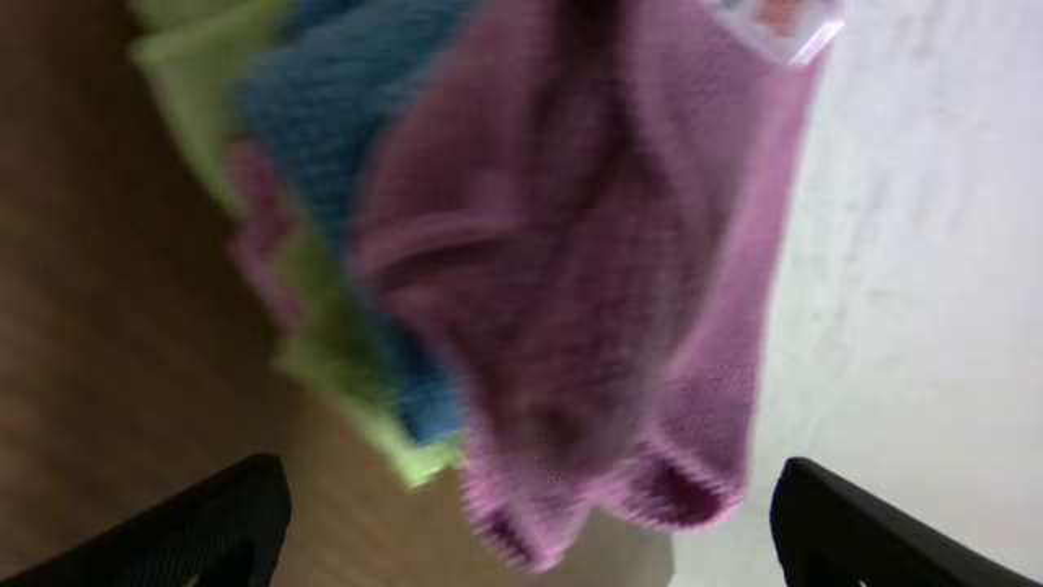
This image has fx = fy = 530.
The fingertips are 12.8 cm off the table.
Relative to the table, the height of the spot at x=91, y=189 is 0.0 cm.
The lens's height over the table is 16.9 cm.
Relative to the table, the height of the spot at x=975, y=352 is 23.2 cm.
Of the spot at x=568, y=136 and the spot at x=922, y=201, the spot at x=568, y=136 is lower.
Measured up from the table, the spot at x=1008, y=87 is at 18.4 cm.
